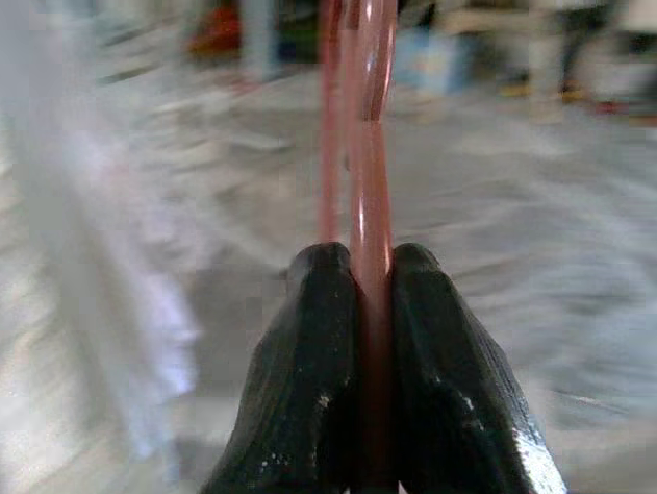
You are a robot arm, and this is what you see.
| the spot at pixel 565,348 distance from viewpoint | 92.3 cm |
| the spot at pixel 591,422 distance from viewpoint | 83.4 cm |
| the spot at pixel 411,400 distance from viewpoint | 6.3 cm |
